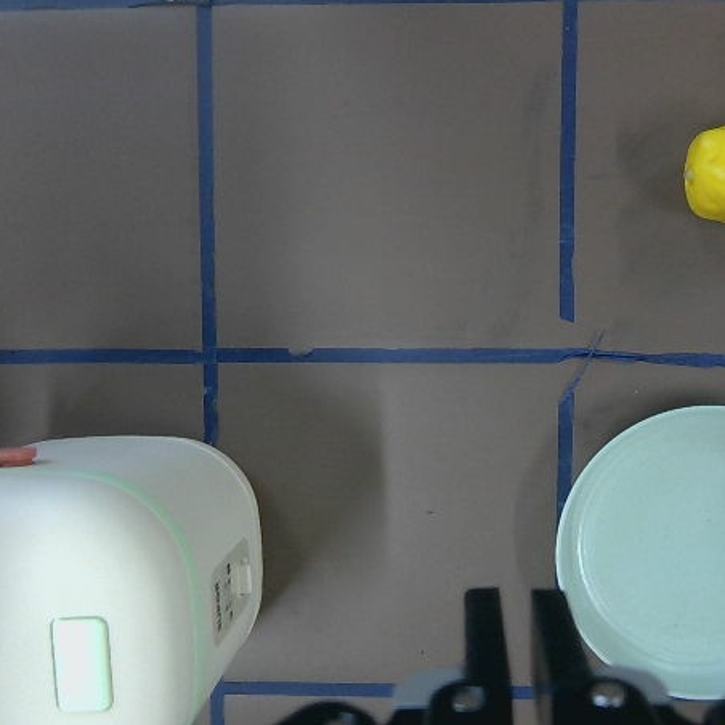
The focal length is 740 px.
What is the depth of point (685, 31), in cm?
48.5
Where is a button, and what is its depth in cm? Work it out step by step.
Location: (79, 639)
Opposite edges: (79, 617), (85, 711)
Size in the image = √((85 - 79)² + (711 - 617)²) = 94 px
Real size ≈ 4.5 cm
Distance from the camera = focal length · real size / size in the image = 740 · 4.5 / 94 = 35.4 cm
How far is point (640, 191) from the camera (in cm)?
49.4
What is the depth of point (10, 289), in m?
0.509
